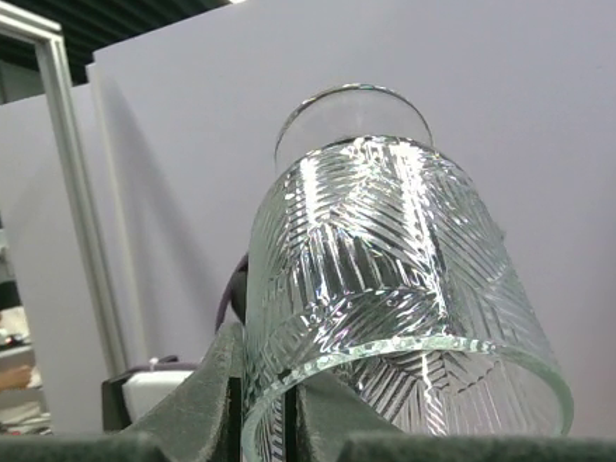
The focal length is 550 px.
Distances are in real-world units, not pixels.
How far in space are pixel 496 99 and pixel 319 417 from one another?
0.746m

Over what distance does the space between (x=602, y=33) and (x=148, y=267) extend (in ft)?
2.441

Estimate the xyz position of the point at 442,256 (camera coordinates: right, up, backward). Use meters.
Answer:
(0.028, -0.006, -0.119)

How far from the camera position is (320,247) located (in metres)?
0.122

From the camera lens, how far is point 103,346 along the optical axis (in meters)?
0.891

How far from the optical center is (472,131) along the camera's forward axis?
768 millimetres

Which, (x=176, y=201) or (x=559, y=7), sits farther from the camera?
(x=176, y=201)

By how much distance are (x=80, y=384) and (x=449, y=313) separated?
44.96 inches

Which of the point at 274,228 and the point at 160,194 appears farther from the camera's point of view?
the point at 160,194

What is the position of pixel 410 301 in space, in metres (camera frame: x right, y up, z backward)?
(0.020, -0.014, -0.108)

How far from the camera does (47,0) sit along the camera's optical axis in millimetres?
3416

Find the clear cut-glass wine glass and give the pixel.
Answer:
(402, 280)

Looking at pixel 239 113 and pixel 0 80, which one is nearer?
pixel 239 113

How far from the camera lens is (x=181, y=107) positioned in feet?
2.926

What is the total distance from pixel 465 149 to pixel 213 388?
0.729 m

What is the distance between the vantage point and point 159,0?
150.31 inches

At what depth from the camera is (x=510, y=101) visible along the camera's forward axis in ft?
2.469

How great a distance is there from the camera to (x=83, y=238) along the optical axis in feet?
2.857
